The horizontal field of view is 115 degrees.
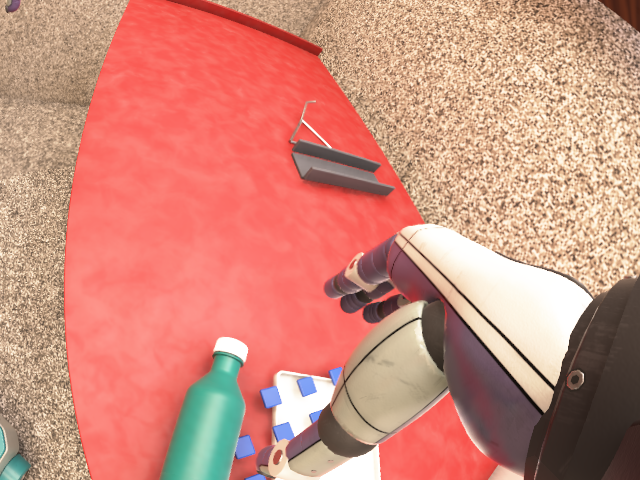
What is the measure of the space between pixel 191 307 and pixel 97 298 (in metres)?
0.110

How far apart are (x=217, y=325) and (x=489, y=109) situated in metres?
0.914

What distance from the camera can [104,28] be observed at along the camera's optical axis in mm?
1067

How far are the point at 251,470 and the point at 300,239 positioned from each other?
347 mm

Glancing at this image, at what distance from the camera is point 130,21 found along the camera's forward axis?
58.9 centimetres

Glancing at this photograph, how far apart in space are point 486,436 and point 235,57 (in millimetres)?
947

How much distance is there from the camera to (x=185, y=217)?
0.404 m

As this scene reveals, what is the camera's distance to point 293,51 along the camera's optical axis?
3.536 feet

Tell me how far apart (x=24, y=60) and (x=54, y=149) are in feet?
1.853

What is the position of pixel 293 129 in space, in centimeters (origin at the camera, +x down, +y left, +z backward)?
(-25.7, 6.2, -70.8)

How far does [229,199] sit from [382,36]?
3.548 ft

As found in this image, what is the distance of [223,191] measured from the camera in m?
0.472

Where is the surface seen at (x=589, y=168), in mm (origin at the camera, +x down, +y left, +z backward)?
(-181, -683, -589)

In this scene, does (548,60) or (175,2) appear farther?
(175,2)

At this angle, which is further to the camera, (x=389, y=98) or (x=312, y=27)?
(x=312, y=27)

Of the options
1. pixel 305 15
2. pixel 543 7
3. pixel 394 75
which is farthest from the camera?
pixel 305 15

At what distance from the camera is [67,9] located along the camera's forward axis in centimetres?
87.5

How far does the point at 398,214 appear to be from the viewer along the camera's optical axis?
771 millimetres

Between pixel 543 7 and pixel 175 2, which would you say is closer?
pixel 543 7

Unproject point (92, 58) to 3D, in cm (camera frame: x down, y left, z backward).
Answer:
(-94.3, 118.2, -116.6)

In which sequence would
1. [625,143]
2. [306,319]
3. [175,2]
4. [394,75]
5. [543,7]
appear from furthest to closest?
[394,75] > [175,2] > [543,7] > [625,143] > [306,319]

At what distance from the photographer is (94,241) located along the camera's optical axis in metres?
0.305

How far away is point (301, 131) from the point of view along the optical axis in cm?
72.4
